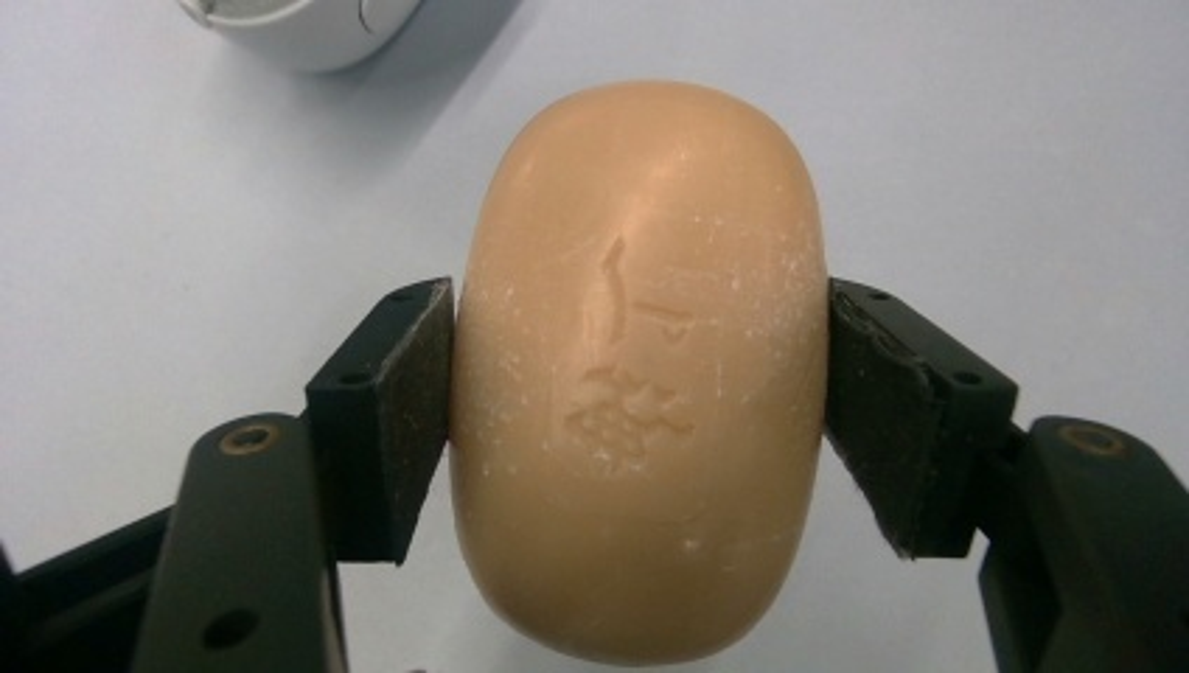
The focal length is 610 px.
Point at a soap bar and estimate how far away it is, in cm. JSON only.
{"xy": [637, 399], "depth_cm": 7.9}
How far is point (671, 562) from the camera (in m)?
0.080
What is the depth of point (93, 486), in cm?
20.4
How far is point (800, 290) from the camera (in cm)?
8.7
